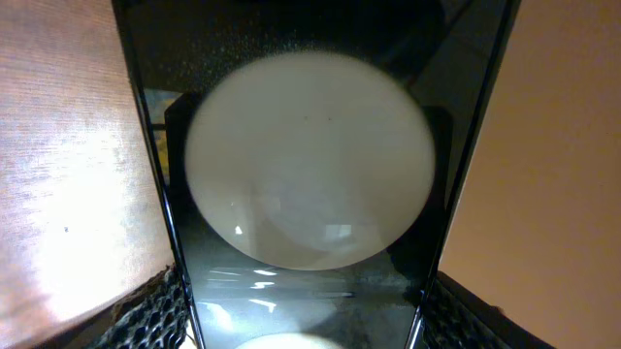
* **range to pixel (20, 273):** 21.7 cm
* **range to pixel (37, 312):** 24.7 cm
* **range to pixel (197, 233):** 8.0 cm
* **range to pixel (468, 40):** 6.1 cm
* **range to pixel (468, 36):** 6.1 cm
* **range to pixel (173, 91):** 6.6 cm
